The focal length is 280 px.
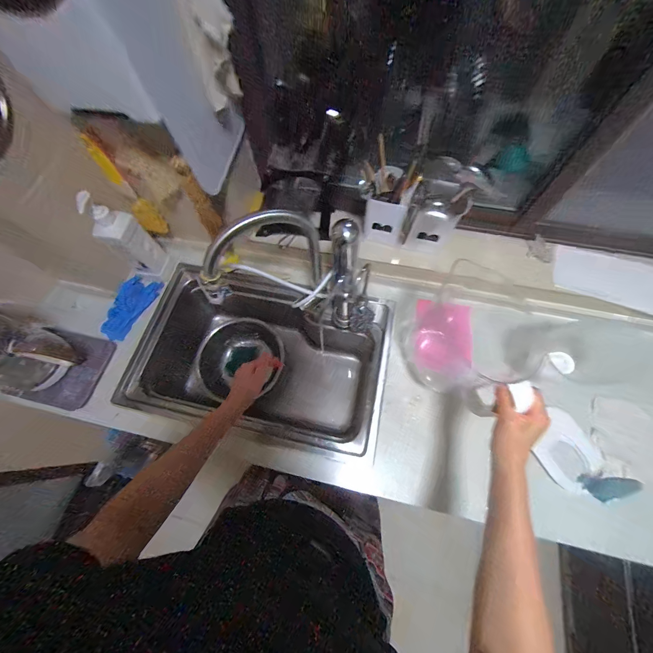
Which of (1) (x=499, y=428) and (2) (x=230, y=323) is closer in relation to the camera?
(1) (x=499, y=428)

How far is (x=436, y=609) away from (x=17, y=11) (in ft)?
4.734

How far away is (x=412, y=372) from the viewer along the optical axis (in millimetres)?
707

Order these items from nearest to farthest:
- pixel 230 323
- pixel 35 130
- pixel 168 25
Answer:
pixel 168 25, pixel 35 130, pixel 230 323

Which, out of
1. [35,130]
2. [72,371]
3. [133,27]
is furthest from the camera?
[72,371]

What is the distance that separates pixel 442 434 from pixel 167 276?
0.869 metres

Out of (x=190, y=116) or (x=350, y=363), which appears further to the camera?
(x=350, y=363)

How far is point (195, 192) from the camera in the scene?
0.592m

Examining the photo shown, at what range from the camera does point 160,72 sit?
1.282 ft

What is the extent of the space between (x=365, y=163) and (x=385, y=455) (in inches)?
26.14

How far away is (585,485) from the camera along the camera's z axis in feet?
1.989

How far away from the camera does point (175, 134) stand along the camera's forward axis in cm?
43.7

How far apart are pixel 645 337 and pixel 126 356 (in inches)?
53.81

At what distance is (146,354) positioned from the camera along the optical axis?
74.9 centimetres

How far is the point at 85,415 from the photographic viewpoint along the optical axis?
0.692 metres

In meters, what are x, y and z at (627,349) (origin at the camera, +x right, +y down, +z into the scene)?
(0.797, 0.061, 0.728)

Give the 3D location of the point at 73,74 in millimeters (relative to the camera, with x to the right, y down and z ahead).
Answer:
(-507, -504, 552)

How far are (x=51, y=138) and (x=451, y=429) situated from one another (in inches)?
42.05

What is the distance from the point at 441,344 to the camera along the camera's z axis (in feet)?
2.276

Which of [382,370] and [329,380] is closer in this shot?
[382,370]

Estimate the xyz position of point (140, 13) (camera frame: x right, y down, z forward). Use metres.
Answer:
(-0.232, -0.389, 0.343)

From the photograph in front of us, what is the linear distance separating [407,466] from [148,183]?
2.765 feet

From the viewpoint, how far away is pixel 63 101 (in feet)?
1.922
